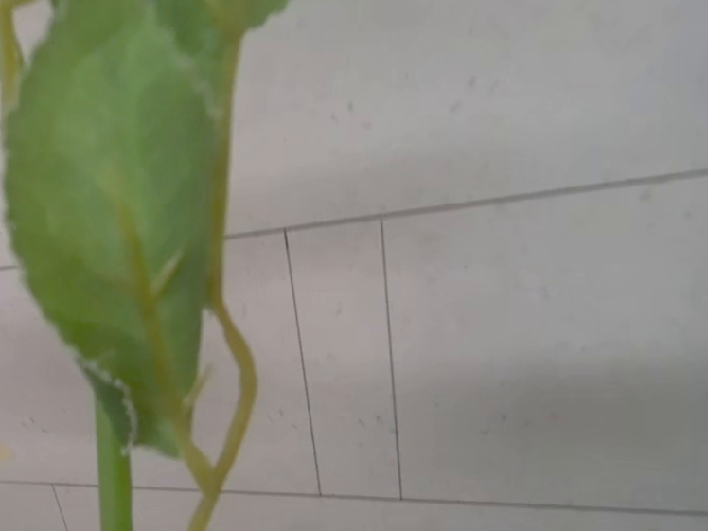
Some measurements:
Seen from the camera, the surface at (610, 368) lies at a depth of 27.6 cm.
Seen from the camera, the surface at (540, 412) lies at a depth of 28.5 cm.
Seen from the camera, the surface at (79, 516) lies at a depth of 33.0 cm.
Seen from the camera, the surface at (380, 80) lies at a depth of 24.3 cm.
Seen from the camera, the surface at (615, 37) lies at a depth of 23.7 cm.
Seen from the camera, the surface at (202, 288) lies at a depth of 8.1 cm.
